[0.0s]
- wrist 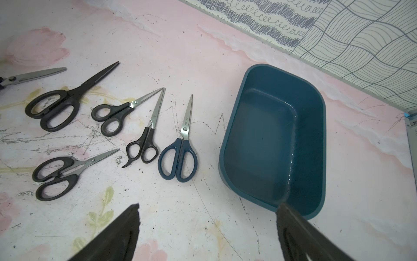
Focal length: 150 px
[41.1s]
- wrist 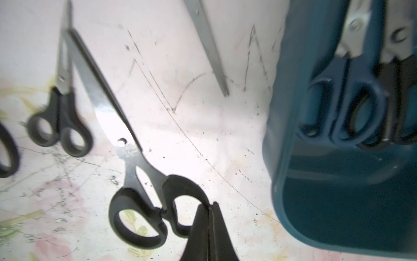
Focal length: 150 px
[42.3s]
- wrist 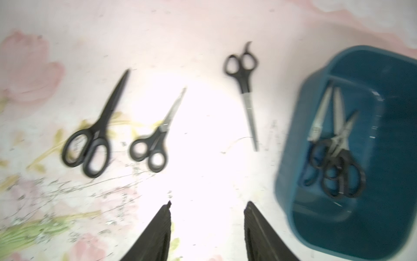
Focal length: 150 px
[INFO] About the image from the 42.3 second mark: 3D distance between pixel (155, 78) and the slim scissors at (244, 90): 147 millimeters
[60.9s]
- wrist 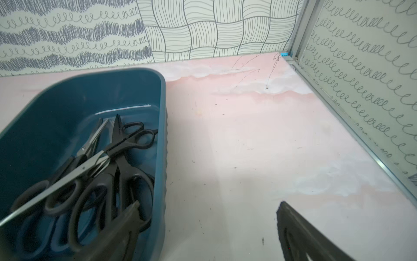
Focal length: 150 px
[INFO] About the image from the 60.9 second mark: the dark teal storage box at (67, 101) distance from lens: 221 millimeters
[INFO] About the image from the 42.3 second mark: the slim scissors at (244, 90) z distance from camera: 239 millimeters
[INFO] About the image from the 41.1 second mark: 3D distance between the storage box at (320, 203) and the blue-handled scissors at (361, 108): 89 millimeters
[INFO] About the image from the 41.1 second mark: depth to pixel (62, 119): 148 millimeters
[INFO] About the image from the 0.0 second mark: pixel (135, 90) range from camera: 306 millimeters
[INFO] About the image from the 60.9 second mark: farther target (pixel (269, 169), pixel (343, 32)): pixel (343, 32)
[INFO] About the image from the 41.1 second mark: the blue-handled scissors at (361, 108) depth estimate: 133 millimeters
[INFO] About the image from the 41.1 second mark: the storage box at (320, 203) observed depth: 131 millimeters
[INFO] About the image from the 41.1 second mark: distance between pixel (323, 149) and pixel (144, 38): 197 millimeters
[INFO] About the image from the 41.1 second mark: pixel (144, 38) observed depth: 129 millimeters
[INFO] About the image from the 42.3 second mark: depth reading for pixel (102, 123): 235 millimeters
